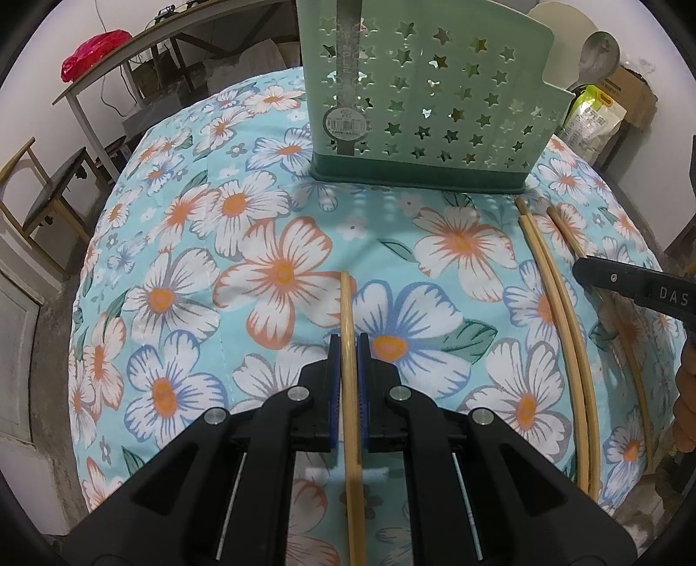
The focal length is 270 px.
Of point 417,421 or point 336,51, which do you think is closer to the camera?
point 417,421

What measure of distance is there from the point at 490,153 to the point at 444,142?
37mm

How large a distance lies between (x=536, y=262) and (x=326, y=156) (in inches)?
6.20

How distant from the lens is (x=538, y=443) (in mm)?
90

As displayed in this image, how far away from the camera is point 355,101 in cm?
12.8

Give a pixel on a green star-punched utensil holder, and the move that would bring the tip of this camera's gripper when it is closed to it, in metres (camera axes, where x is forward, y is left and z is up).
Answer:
(429, 100), offset (-0.009, -0.045, 0.134)

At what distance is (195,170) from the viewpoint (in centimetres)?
19.5

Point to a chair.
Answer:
[47, 186]

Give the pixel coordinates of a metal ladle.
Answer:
(598, 52)

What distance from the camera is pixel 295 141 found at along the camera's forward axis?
0.667 ft

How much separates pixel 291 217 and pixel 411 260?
7.5 centimetres

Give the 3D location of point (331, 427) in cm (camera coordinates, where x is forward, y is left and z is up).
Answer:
(6.6, 0.5, -4.2)

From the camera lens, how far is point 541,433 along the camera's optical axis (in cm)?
9.2

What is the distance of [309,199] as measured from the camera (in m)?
0.165

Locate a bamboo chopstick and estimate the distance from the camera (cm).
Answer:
(346, 304), 12.9 cm

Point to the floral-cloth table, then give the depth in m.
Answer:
(173, 243), 0.147 m

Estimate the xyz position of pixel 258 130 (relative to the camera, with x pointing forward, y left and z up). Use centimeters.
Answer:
(21.1, 8.4, 13.6)

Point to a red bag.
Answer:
(93, 59)

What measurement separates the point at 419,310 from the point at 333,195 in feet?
0.299

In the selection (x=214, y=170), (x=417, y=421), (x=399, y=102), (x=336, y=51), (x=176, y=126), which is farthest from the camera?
(x=176, y=126)

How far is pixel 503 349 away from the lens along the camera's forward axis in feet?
0.382

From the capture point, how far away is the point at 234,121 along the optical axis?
22.4 centimetres
